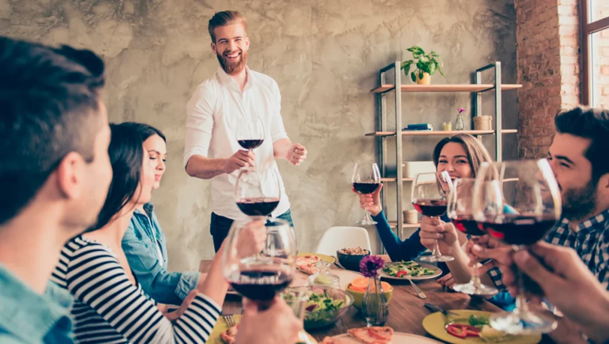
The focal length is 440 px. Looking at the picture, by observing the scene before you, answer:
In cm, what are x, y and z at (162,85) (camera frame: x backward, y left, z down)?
(-384, 125, -76)

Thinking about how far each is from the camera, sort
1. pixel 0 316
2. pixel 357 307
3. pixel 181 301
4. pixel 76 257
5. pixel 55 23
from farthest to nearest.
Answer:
pixel 55 23 → pixel 181 301 → pixel 357 307 → pixel 76 257 → pixel 0 316

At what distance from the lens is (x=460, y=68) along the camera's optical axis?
4199 millimetres

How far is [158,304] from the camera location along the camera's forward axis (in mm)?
1641

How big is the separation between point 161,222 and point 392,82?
2.48m

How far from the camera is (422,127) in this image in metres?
3.86

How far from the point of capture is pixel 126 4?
3789mm

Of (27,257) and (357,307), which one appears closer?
(27,257)

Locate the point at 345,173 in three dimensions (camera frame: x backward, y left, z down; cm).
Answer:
(-409, -39, 2)

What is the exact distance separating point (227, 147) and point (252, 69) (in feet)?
5.09

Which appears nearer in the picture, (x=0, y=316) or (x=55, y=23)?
(x=0, y=316)

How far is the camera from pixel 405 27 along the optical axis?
163 inches

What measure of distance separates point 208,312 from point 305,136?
10.1 ft

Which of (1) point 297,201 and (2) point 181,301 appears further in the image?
(1) point 297,201

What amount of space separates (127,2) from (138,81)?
69 cm

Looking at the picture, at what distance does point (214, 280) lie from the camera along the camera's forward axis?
1.08 metres

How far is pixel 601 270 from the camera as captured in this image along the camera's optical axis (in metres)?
1.21

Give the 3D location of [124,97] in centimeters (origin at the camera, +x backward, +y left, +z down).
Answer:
(-380, 157, -65)

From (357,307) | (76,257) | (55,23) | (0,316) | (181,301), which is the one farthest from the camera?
(55,23)

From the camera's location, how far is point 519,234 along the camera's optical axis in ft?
2.70

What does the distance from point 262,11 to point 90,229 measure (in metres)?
3.14

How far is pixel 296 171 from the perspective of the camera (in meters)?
4.02

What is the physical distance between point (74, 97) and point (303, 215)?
3.44 metres
